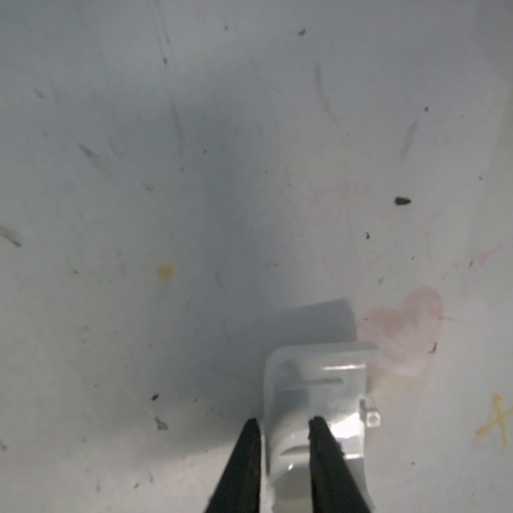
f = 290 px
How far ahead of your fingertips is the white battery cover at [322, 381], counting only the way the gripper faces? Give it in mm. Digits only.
10

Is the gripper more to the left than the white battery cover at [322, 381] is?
Yes.

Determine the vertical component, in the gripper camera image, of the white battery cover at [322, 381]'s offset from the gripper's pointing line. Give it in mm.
up by 12

